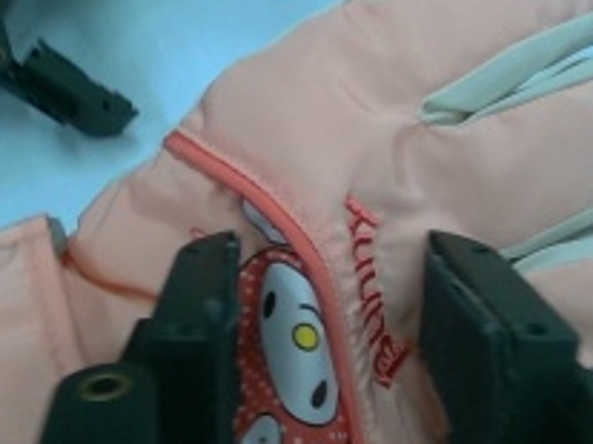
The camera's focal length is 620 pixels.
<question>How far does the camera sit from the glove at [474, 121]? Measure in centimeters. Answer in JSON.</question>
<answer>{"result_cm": 11.1}</answer>
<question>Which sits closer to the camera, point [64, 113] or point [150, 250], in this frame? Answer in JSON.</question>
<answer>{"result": "point [150, 250]"}</answer>
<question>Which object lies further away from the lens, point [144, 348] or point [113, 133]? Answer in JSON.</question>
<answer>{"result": "point [113, 133]"}</answer>
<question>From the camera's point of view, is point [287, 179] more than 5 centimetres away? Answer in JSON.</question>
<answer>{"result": true}</answer>
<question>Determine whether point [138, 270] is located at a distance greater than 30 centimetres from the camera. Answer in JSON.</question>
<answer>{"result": false}</answer>
